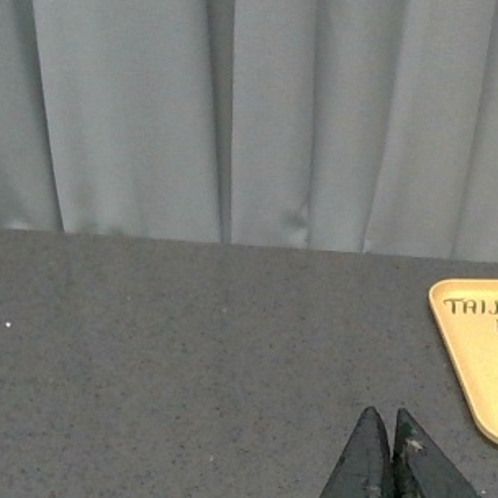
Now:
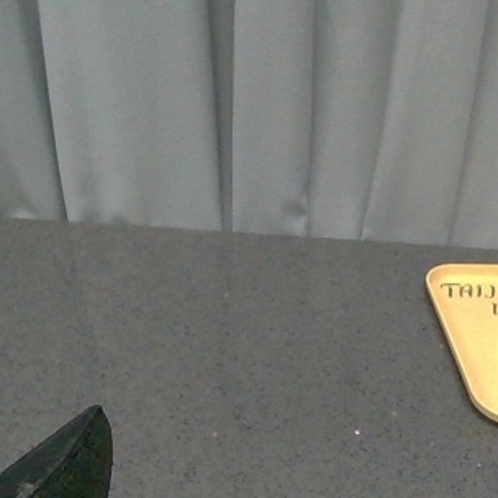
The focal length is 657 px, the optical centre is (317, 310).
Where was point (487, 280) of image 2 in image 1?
[491, 296]
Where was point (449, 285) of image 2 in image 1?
[452, 301]
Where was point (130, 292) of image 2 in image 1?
[126, 307]
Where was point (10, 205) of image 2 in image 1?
[5, 215]
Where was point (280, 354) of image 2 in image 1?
[280, 373]
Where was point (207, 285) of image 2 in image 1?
[205, 300]
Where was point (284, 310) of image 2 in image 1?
[283, 326]
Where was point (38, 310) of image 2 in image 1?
[32, 325]
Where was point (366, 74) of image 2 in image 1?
[368, 85]
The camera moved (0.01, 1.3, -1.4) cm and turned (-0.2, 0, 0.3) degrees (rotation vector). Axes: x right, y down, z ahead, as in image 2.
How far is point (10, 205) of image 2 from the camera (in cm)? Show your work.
In image 1: (5, 215)
Lens distortion: small
With the camera's turn undone = (5, 215) rotated by (0.2, 0, -0.3) degrees = (4, 214)
Shift in y = 214 - 205 = 9 px, too small to triangulate
Depth by eye ≈ 73.2 cm
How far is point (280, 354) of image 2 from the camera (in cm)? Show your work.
In image 1: (280, 373)
Lens distortion: small
With the camera's turn undone = (280, 373) rotated by (0.2, 0, -0.3) degrees = (280, 371)
Shift in y = 371 - 354 = 17 px
Pixels from centre = 371 - 310 = 61 px
Depth = (focal length * move down - pixels from centre * move ahead) / shift = (657 * 1.3 - 61 * (-1.4)) / 17 = (854.1 - (-85.4)) / 17 = 939.5 / 17 = 55.3 cm
